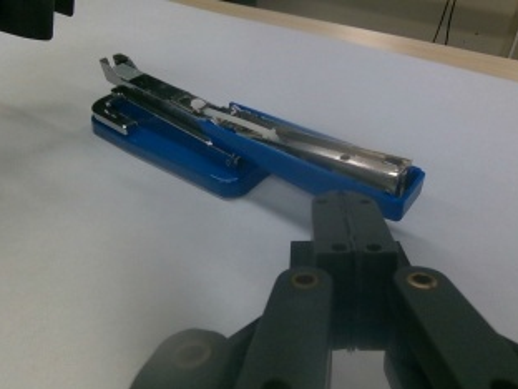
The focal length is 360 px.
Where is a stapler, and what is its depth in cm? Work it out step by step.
Pixel: (224, 145)
Edges: (234, 196), (264, 113)
Apparent size = sqrt((264 - 234)**2 + (196 - 113)**2) = 88 px
Actual size ~ 4.5 cm
Depth = focal length * actual size / apparent size = 360 * 4.5 / 88 = 18.4 cm
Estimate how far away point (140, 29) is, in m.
0.39
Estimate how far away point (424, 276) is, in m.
0.07
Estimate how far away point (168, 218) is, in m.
0.18
